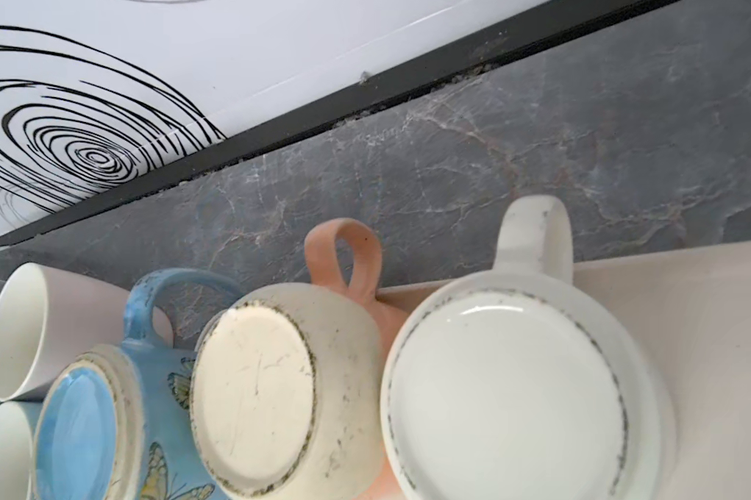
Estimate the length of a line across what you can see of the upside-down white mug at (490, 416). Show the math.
Physical span ≈ 7.8 cm
Edges: (393, 471), (632, 338)
Span in the image = sqrt((632 - 393)^2 + (471 - 338)^2) = 274 px
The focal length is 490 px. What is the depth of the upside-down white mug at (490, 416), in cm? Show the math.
Depth = focal length * physical span / span in the image = 490 * 7.8 / 274 = 13.9 cm
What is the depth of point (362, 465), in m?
0.173
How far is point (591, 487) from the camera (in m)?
0.126
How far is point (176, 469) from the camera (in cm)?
20.4
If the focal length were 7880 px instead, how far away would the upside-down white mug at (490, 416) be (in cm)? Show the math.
Depth = focal length * physical span / span in the image = 7880 * 7.8 / 274 = 224.3 cm
